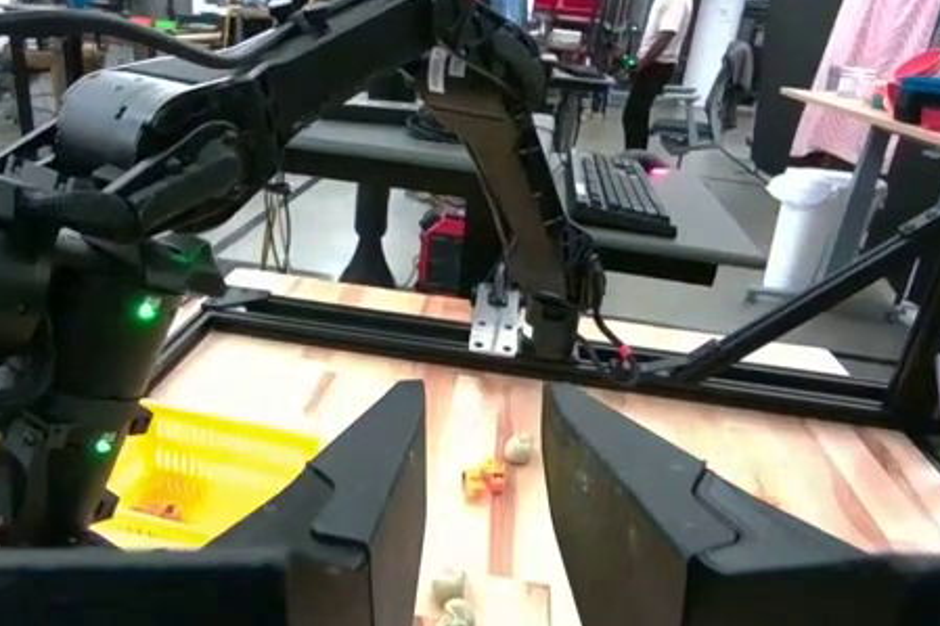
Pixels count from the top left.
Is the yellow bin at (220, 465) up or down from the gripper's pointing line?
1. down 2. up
1
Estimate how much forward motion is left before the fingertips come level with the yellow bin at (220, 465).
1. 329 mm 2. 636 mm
1
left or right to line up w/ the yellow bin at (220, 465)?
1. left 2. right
1
